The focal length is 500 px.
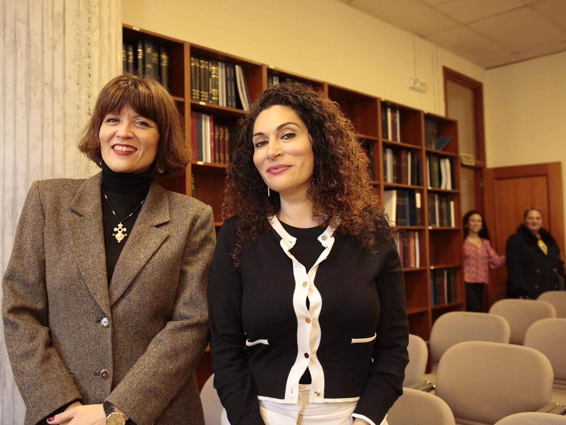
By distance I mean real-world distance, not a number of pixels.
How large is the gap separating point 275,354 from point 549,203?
582cm

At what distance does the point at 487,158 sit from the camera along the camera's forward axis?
6650 mm

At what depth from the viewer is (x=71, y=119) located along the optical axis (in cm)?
213

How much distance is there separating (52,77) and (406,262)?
353 cm

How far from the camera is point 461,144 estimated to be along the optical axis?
640 cm

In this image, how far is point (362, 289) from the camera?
138cm

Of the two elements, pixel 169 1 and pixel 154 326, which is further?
pixel 169 1

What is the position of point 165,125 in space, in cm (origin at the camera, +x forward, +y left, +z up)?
(153, 36, 27)

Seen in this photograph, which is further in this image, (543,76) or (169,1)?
(543,76)

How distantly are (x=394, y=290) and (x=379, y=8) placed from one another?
4.06m

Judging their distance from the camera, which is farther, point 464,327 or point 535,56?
point 535,56

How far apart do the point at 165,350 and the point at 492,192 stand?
607 cm

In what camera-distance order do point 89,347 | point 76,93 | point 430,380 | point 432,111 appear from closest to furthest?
point 89,347
point 76,93
point 430,380
point 432,111

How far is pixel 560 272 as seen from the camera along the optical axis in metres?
5.68

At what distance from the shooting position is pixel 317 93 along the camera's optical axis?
1531mm

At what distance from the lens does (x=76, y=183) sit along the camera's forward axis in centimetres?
152

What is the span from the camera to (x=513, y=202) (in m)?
6.43

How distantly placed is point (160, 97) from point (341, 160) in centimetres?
58

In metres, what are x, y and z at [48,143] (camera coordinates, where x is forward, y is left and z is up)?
(2.05, 0.98, 0.29)

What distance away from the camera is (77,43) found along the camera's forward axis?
220 cm

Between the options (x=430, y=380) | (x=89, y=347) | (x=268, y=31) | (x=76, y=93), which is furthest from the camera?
(x=268, y=31)

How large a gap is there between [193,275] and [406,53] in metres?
4.67

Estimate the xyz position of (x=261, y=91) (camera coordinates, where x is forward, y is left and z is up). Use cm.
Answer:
(343, 15, 83)
